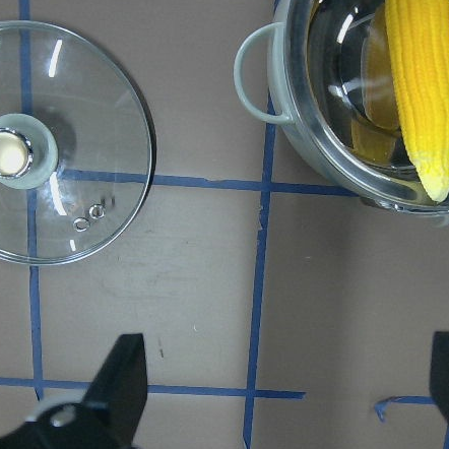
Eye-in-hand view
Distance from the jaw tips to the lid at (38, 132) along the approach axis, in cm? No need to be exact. 29cm.
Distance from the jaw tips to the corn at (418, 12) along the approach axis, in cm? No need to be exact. 24cm.
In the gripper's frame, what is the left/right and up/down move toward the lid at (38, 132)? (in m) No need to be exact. 0.21m left and 0.07m up.
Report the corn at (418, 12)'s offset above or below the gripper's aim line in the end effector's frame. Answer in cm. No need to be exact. 16cm up.
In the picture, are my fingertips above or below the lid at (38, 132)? Below.
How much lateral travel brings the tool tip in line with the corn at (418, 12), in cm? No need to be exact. 11cm right.
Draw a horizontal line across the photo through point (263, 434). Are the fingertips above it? Yes.
